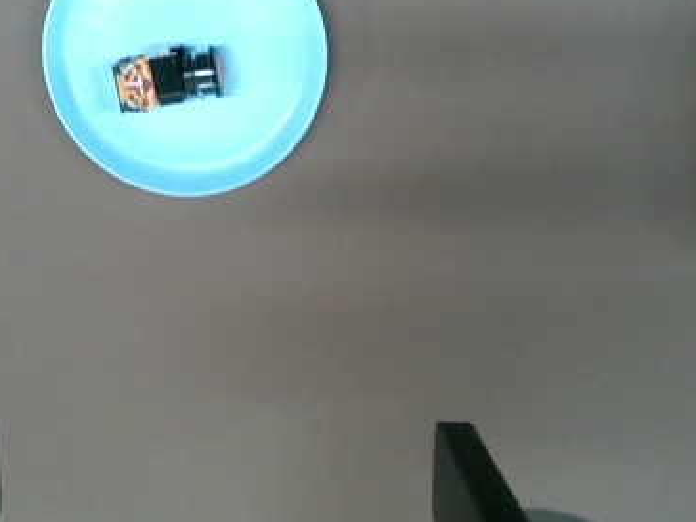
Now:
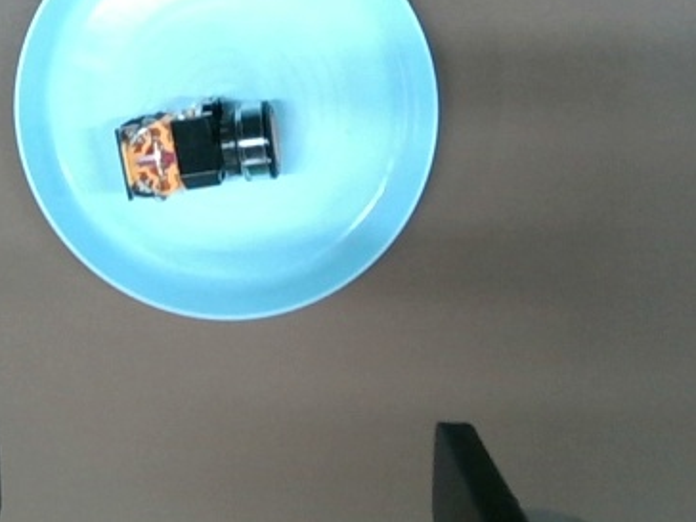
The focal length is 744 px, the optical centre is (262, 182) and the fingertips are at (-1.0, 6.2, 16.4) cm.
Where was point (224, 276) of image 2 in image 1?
[188, 166]
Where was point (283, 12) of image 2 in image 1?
out of view
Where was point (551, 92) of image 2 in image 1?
[406, 42]
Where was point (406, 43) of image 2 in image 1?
[305, 6]
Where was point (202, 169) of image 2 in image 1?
[171, 91]
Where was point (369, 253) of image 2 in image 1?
[285, 148]
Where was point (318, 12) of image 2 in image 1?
out of view
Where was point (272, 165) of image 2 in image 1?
[217, 88]
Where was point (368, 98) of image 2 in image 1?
[281, 44]
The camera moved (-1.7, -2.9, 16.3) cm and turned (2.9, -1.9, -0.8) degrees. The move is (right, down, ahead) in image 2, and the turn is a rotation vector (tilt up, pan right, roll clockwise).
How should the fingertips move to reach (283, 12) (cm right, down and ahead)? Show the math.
In image 1: out of view, so can't triangulate
Depth by eye ≈ 32.4 cm
Right of the camera = (x - centre x) * depth / focal length = (283 - 262) * 32.4 / 744 = 0.9 cm
Down from the camera = (y - centre y) * depth / focal length = (12 - 182) * 32.4 / 744 = -7.4 cm
From the fingertips = (right, down, depth) - fingertips = (0.9, -7.4, 32.4) - (-1.0, 6.2, 16.4) = (1.9, -13.6, 16.0) cm
Between the fingers? no
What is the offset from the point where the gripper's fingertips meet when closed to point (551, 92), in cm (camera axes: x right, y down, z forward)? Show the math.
In image 1: (406, 42)
Lens distortion: small
Corrected for the turn = (406, 42) rotated by (-2.9, 1.9, 0.8) degrees = (432, 82)
Disparity in x = 432 - 551 = -119 px
Pixels from centre = 432 - 262 = 170 px
Depth = (focal length * move right - pixels from centre * move ahead) / disparity = (744 * (-1.7) - 170 * 16.3) / (-119) = (-1264.8 - 2771) / (-119) = -4035.8 / (-119) = 33.9 cm
Right of the camera = (x - centre x) * depth / focal length = (551 - 262) * 33.9 / 744 = 13.2 cm
Down from the camera = (y - centre y) * depth / focal length = (92 - 182) * 33.9 / 744 = -4.1 cm
From the fingertips = (right, down, depth) - fingertips = (13.2, -4.1, 33.9) - (-1.0, 6.2, 16.4) = (14.2, -10.3, 17.5) cm
Between the fingers? no
